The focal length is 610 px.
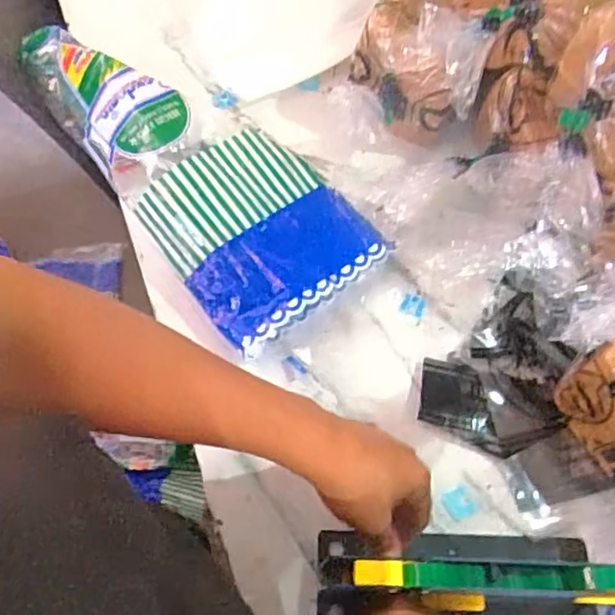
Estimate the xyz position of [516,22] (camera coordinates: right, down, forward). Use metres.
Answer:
(0.187, -0.255, 0.543)

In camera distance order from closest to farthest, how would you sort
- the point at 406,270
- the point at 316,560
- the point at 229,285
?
the point at 316,560 < the point at 229,285 < the point at 406,270

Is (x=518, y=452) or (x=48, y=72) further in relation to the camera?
(x=48, y=72)

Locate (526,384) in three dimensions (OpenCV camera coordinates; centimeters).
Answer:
(19.8, 7.0, 55.0)

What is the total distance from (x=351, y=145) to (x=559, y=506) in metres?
0.402

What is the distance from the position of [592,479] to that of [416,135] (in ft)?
1.181

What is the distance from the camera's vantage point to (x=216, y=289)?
1.785 ft

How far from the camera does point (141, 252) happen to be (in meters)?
0.591

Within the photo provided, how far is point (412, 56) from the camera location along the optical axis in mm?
524

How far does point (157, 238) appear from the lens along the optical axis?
0.565 metres

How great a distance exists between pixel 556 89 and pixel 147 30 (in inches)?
19.58

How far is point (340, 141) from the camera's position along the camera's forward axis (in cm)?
65.2

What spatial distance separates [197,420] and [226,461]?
165mm

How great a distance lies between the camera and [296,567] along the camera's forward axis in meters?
0.485

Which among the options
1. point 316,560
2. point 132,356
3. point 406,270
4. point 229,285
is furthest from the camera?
point 406,270

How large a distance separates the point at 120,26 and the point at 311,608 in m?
0.712

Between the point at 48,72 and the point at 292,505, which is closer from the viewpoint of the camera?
the point at 292,505

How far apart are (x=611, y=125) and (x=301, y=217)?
0.885ft

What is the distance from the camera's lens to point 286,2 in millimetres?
755

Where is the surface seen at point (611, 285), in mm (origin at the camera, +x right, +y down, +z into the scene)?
(206, -15, 410)

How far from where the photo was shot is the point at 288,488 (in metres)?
0.506

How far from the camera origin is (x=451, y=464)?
20.44 inches

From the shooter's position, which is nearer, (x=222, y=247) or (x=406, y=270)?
(x=222, y=247)
